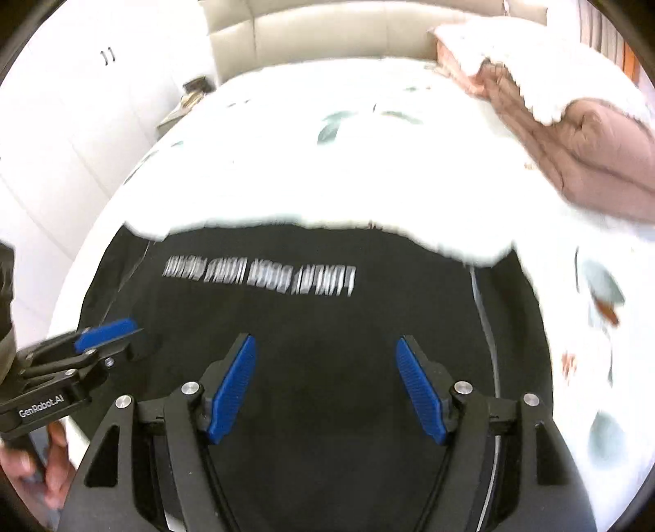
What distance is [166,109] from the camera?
117.0 cm

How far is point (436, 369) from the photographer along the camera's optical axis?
0.269 feet

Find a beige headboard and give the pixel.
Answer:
(336, 37)

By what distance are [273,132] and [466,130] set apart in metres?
0.42

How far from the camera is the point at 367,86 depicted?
0.61 m

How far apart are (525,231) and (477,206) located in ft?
0.26

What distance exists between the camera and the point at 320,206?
1.061ft

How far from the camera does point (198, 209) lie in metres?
0.36

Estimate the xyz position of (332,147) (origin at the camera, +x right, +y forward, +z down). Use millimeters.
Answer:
(9, 406, -220)

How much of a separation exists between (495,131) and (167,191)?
737mm

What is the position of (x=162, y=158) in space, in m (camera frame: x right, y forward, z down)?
(-0.449, 0.524, -0.312)

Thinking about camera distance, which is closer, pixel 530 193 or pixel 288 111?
pixel 530 193

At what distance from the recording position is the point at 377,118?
46.6 centimetres

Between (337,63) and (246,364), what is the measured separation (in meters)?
1.21

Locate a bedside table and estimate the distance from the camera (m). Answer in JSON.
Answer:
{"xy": [184, 102], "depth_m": 1.083}

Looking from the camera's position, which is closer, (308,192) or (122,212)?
(308,192)

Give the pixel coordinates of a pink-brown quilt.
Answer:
(581,147)

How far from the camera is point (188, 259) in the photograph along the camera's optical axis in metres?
0.20

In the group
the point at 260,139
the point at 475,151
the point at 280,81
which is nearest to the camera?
the point at 475,151

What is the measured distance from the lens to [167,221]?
35.8 cm
